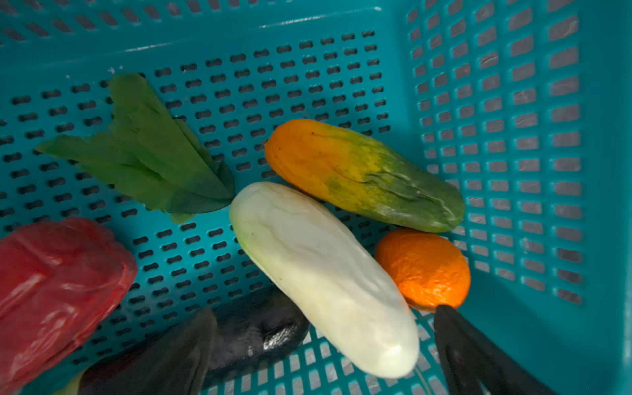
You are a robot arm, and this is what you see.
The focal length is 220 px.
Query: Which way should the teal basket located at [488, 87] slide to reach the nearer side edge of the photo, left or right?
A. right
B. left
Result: A
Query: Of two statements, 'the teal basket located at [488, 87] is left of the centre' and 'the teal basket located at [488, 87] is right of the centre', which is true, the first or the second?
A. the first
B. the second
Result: B
